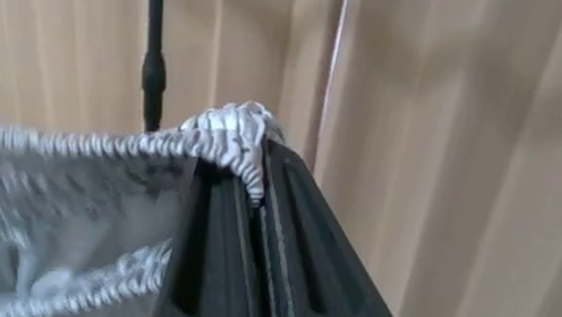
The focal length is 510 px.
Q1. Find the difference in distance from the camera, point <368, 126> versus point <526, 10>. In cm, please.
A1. Around 13.9 cm

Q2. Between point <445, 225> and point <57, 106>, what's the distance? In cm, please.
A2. Around 81.1 cm

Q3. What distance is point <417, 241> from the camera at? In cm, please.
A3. Around 81.3 cm

